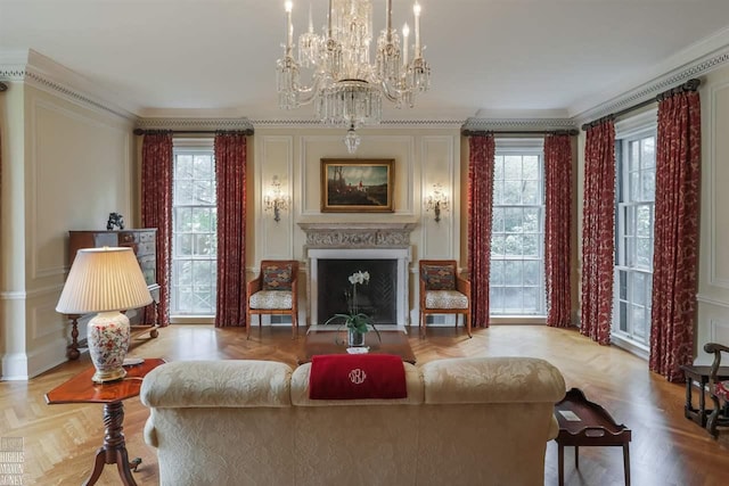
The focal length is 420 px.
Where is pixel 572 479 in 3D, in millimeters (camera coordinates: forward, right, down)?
(2477, 1235, 1408)

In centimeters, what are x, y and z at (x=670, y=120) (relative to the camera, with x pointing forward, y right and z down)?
(416, 305, -123)

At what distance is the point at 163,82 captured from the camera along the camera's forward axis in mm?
4934

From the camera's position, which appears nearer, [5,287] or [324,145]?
[5,287]

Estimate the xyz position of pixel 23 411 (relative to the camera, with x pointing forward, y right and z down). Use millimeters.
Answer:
(3396, -2780, 1374)

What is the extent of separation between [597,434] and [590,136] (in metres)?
4.56

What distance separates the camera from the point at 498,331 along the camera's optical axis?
5980 millimetres

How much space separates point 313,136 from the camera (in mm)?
6137

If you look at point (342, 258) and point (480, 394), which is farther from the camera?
point (342, 258)

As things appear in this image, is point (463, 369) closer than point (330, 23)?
Yes

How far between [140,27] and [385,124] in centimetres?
341

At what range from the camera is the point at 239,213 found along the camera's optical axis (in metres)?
6.13

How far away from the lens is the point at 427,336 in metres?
5.68

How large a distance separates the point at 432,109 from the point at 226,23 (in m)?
3.32

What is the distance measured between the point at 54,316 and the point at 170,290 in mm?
1837

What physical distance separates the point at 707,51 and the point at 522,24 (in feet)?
5.94

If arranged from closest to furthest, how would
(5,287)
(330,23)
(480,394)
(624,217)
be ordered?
(480,394), (330,23), (5,287), (624,217)

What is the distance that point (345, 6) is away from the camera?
2617mm

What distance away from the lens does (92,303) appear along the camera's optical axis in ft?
6.91

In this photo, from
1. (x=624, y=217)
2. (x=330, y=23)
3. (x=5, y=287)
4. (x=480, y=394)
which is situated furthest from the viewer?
(x=624, y=217)

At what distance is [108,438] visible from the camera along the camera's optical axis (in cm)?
223

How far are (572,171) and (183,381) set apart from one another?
612cm

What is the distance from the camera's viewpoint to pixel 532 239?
6.46m
